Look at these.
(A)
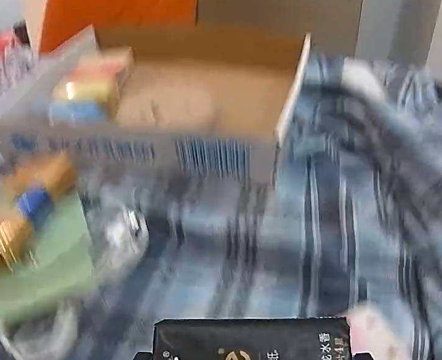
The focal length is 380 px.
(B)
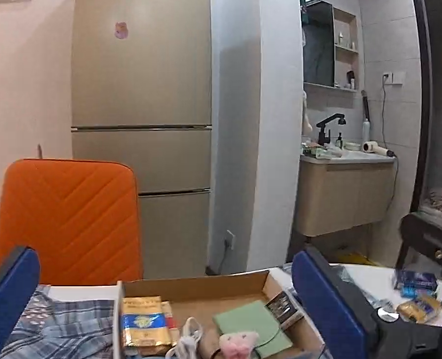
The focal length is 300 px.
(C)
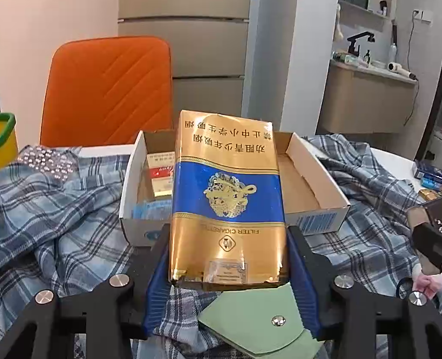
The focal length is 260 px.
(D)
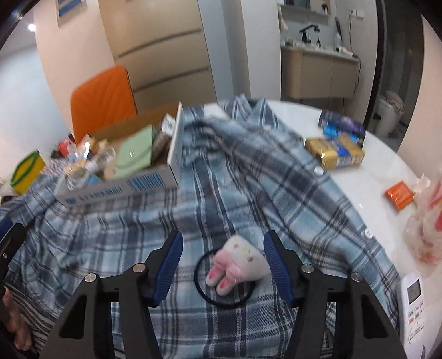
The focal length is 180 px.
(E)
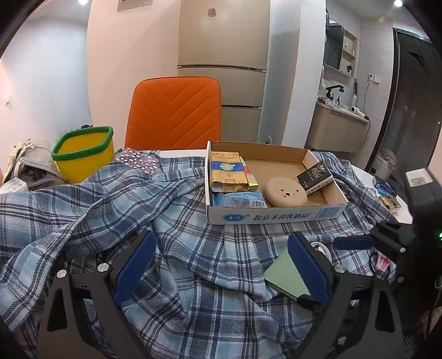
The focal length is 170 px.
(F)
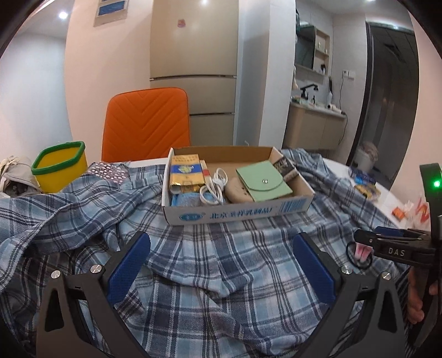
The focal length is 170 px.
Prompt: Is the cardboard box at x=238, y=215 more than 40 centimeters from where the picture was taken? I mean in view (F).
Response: No

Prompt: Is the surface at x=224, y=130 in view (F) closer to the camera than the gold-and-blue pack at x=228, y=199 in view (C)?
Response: No

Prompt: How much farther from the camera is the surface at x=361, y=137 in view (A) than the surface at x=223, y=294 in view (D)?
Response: 14.6 centimeters

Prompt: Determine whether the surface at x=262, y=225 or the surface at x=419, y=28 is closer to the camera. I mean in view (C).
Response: The surface at x=262, y=225

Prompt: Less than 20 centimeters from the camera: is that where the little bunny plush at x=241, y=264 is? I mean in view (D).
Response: Yes

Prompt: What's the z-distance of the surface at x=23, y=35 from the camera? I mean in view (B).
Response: 115.4 centimeters

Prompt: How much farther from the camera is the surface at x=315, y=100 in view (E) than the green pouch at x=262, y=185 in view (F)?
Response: 74.9 centimeters

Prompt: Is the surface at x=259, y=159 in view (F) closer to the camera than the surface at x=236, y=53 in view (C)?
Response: Yes

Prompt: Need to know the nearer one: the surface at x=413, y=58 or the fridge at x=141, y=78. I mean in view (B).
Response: The fridge at x=141, y=78

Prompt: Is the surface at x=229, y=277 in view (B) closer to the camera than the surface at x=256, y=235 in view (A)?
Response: No

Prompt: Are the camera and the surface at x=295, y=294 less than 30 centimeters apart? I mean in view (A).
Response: Yes

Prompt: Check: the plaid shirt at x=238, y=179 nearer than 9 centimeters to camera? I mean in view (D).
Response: No

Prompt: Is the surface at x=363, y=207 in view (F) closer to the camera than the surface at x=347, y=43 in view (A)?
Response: Yes

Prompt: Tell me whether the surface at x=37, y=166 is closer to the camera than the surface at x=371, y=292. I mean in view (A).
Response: No

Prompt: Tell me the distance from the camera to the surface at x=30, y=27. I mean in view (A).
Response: 161.9 centimeters

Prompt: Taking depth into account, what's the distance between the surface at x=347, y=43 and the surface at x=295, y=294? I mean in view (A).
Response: 99.0 centimeters

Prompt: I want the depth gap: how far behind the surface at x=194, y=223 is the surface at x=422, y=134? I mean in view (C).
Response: 141.7 centimeters

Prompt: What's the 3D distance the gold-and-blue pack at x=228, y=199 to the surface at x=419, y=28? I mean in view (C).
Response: 220.5 centimeters

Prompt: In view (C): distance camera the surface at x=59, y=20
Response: 105.9 centimeters

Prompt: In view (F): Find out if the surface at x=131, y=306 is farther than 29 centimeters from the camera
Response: No

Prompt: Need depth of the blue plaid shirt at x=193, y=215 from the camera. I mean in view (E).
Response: 24.8 centimeters

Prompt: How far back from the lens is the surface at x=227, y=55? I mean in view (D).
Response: 122.2 centimeters

